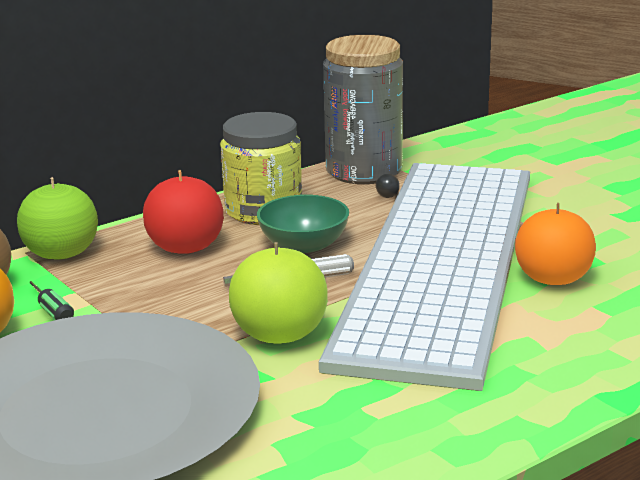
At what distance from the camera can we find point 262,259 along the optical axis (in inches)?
37.29

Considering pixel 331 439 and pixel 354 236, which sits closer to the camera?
pixel 331 439

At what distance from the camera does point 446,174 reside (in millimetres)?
1258

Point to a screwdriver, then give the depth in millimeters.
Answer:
(53,303), 1010 millimeters

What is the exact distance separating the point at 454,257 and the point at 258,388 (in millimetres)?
280

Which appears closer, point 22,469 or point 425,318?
point 22,469

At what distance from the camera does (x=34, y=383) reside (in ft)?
3.007

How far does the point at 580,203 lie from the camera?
122.1cm

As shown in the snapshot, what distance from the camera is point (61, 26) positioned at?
1.476 meters

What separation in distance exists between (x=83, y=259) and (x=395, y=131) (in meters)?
0.367

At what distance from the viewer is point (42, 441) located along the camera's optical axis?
33.25 inches

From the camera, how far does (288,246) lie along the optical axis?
1107 mm

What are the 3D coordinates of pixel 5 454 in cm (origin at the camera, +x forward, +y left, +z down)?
(82.5, 22.3, 15.2)

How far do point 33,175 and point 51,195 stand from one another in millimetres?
446

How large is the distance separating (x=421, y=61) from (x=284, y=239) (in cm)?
82.7

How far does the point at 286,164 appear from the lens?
116.5 cm

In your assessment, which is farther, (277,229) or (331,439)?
(277,229)

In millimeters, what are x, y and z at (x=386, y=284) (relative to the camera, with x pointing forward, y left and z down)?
(1028, -59, 39)
